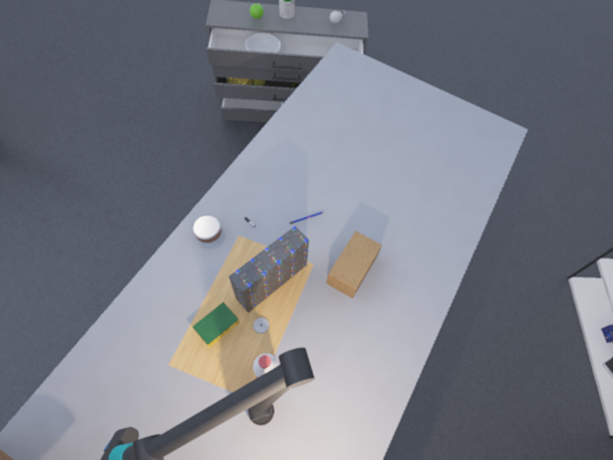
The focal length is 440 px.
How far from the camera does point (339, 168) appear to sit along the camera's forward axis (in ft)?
5.16

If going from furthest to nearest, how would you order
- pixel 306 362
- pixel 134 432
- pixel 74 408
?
pixel 74 408
pixel 134 432
pixel 306 362

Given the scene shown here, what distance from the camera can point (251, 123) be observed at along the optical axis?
2.64 metres

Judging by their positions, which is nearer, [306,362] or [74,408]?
[306,362]

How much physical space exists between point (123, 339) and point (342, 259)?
2.173 feet

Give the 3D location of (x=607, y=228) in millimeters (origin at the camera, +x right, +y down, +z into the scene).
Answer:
(1715, -8, 2390)

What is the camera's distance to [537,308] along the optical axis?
2.15 metres

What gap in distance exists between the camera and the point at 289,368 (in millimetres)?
755

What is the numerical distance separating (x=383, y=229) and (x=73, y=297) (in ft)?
5.00

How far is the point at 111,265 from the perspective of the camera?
7.175 feet

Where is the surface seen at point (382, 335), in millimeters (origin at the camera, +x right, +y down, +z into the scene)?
(228, 314, 1292)

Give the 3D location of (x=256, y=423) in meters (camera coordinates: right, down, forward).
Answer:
(-0.127, 0.502, 1.142)

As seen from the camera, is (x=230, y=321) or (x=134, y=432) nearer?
(x=134, y=432)

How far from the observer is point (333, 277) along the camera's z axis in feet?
4.23

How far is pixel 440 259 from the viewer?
1.42m

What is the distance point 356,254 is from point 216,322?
1.485ft

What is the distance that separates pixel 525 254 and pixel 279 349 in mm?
1642

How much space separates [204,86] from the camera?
9.070 ft

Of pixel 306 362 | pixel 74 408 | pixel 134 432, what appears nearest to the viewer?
pixel 306 362

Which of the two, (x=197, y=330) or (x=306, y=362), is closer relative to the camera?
(x=306, y=362)

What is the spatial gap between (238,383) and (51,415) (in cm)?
47.5

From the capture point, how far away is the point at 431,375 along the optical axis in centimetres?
198.4

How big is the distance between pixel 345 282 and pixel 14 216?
74.38 inches
